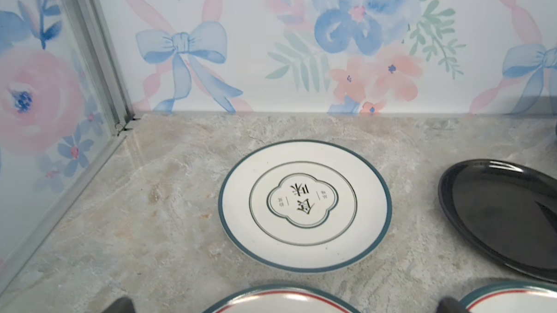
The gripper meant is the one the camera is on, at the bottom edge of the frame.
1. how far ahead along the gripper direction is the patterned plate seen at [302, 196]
8.4 inches
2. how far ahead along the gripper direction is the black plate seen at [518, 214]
7.4 inches
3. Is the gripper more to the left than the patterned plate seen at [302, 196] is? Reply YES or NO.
YES
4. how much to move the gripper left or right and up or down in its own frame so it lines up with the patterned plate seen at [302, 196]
0.6 inches right and 4.9 inches down
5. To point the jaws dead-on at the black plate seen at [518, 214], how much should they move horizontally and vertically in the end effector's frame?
9.3 inches right and 4.9 inches down
